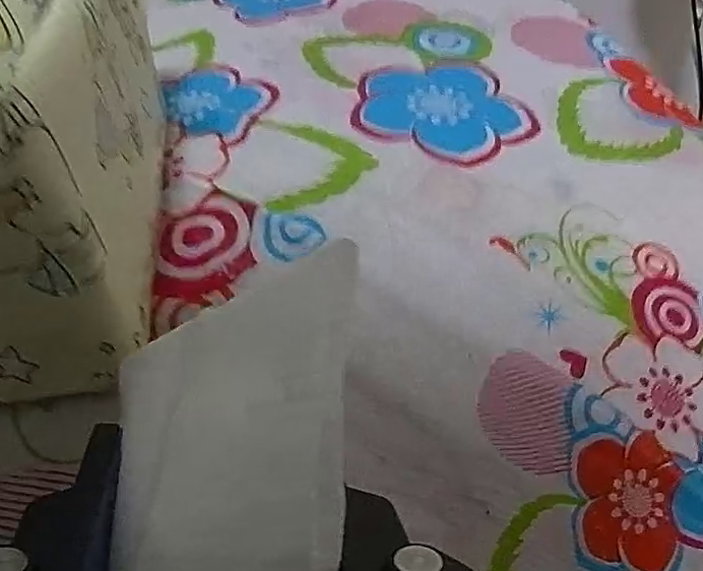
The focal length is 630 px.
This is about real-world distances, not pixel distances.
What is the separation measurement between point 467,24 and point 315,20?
0.087m

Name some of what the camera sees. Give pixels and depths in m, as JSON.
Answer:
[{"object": "white folded mask pack", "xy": [245, 454], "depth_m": 0.083}, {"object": "flowered tablecloth", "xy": [621, 220], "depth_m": 0.211}]

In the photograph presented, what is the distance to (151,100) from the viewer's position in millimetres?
222

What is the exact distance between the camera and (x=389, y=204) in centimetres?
22.1

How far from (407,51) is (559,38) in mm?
87

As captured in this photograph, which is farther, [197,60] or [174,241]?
[197,60]

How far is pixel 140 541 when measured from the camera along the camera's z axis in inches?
3.22

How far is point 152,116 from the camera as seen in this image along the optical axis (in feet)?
0.731

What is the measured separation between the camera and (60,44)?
0.410 ft

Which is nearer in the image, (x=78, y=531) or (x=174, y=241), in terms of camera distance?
(x=78, y=531)

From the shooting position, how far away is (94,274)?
0.134 m

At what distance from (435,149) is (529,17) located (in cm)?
15.0

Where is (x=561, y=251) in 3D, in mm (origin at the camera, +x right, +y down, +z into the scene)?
(71, -11, 202)

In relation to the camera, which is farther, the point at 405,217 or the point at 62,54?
the point at 405,217

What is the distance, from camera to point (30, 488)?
0.489 ft

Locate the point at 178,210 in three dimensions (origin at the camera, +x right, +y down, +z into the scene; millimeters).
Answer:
(-64, -28, 226)

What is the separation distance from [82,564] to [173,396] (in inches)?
1.22

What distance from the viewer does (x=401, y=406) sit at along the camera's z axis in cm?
16.6
